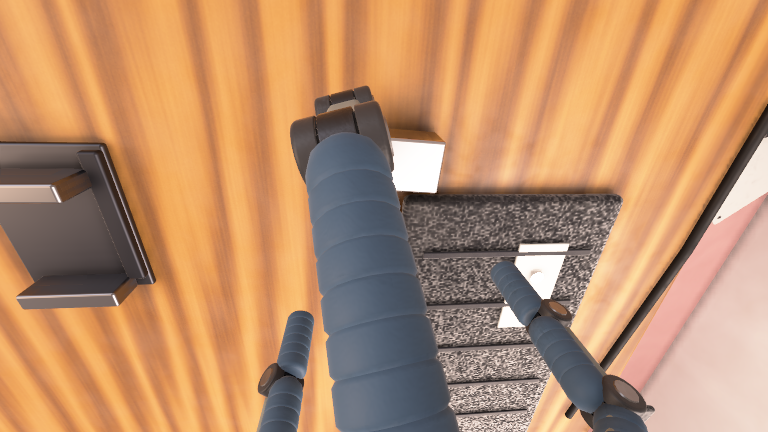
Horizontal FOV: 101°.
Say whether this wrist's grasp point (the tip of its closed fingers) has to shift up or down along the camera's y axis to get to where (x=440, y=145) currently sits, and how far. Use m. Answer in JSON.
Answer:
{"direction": "up", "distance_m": 0.078}

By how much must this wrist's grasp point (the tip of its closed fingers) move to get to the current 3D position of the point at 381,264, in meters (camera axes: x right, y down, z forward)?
(-0.003, -0.010, -0.131)

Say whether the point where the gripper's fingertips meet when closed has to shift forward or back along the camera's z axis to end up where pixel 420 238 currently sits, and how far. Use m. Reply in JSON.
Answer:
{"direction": "forward", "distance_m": 0.172}

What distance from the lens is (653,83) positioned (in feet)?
1.020

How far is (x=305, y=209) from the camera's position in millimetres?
339

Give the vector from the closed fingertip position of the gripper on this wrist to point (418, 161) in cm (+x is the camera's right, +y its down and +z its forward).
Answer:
(2.9, -6.5, 10.8)

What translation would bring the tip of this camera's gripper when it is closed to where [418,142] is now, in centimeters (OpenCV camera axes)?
(2.8, -8.0, 10.1)

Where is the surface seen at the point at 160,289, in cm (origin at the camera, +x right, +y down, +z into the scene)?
(-26.0, 8.5, 36.9)

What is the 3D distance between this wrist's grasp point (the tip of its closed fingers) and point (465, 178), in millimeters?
193

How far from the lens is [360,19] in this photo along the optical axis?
0.264m

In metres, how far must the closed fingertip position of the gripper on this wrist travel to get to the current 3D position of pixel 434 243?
0.186

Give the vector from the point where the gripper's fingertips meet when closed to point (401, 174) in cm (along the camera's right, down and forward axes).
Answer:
(1.4, -5.4, 11.3)

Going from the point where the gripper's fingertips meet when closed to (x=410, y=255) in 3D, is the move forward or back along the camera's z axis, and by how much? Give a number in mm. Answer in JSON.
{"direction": "back", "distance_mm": 126}

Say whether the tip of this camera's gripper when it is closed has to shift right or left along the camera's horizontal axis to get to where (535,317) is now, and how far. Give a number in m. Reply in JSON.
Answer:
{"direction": "right", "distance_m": 0.072}

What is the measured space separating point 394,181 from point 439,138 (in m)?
0.056

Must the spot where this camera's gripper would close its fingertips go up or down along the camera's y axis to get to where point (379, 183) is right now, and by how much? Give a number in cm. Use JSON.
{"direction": "up", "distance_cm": 2.2}

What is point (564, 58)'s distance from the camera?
29.3 cm

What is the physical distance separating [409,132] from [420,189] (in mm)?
54

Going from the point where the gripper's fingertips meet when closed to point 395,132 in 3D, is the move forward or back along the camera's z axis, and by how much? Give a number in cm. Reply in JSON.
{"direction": "forward", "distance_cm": 11.6}

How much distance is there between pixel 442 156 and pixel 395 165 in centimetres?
4.3
